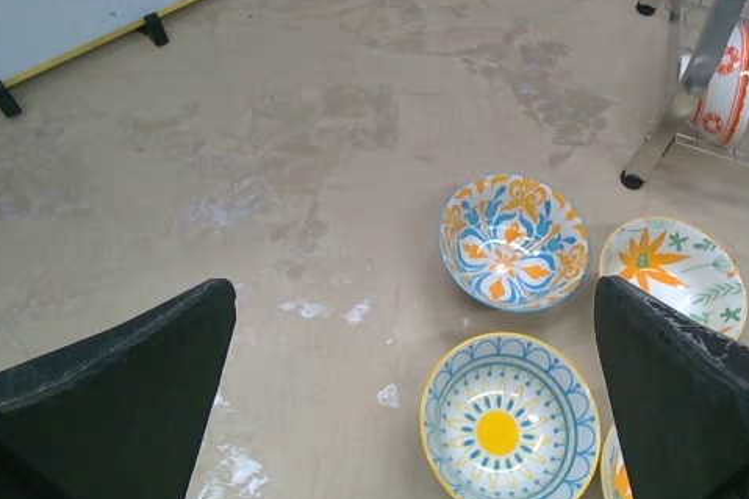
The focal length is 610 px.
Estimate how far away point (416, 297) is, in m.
0.50
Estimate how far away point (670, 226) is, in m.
0.51
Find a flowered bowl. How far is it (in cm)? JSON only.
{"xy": [510, 418], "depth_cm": 44.2}
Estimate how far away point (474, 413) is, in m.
0.44
